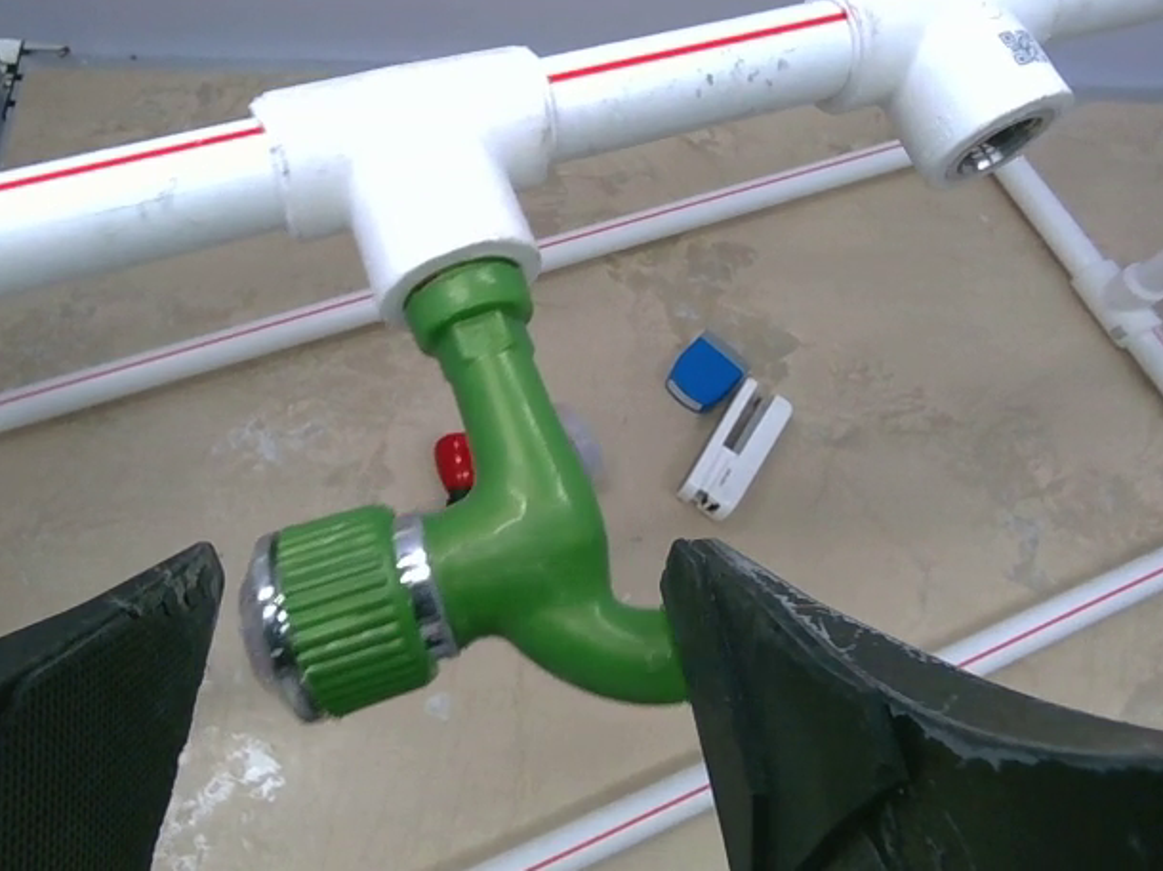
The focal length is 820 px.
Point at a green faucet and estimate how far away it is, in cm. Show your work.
Location: (376, 586)
Endpoints: (241, 618), (586, 476)
Span in the image = sqrt((586 - 241)^2 + (618 - 476)^2) = 373 px
Real span ≈ 7.2 cm
Depth = focal length * real span / span in the image = 820 * 7.2 / 373 = 15.8 cm
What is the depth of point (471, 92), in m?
0.181
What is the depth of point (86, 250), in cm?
17.4
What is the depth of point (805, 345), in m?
0.629
